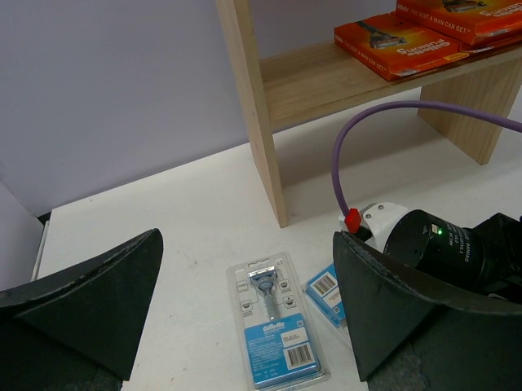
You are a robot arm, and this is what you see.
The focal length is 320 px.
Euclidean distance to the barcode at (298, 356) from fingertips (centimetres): 30.2
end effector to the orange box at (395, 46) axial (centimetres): 36.9
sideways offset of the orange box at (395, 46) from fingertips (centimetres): right by 19.1
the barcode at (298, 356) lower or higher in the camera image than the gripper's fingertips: lower
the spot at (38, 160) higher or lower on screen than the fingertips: higher
